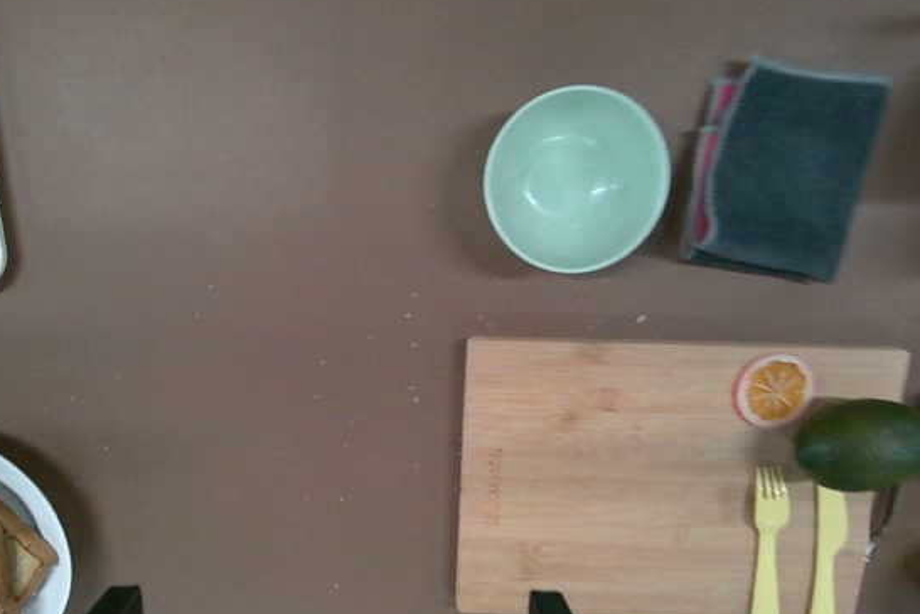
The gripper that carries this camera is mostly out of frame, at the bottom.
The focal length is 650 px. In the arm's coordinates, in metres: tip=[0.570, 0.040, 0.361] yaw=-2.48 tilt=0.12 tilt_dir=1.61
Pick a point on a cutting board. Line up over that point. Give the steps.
Cutting board: at (610, 457)
Spot straight below the gripper: (399, 345)
Gap right in the image ≈ 0.167 m
Gap up in the image ≈ -0.087 m
Image right, in the arm's axes = (cos(yaw), sin(yaw)) = (cos(-2.48), sin(-2.48)) = (-0.789, -0.614)
Image up, in the arm's axes = (-sin(yaw), cos(yaw)) = (0.614, -0.789)
Move = gap right × image right + gap up × image up = 0.167 × (-0.789, -0.614) + (-0.087) × (0.614, -0.789) = (-0.185, -0.034) m
Goal = tip + move = (0.570, 0.040) + (-0.185, -0.034) = (0.385, 0.006) m
Length of the move = √((-0.185)² + (-0.034)²) = 0.188 m
Lined up already (within 0.02 m)? 0.188 ≥ 0.02, so no
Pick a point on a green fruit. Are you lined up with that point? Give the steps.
Green fruit: at (858, 446)
Spot straight below the gripper: (399, 345)
Gap right in the image ≈ 0.318 m
Gap up in the image ≈ -0.056 m
Image right, in the arm's axes = (cos(yaw), sin(yaw)) = (cos(-2.48), sin(-2.48)) = (-0.789, -0.614)
Image up, in the arm's axes = (-sin(yaw), cos(yaw)) = (0.614, -0.789)
Move = gap right × image right + gap up × image up = 0.318 × (-0.789, -0.614) + (-0.056) × (0.614, -0.789) = (-0.285, -0.151) m
Goal = tip + move = (0.570, 0.040) + (-0.285, -0.151) = (0.285, -0.111) m
Length of the move = √((-0.285)² + (-0.151)²) = 0.323 m
Lined up (within 0.02 m)? 0.323 ≥ 0.02, so no
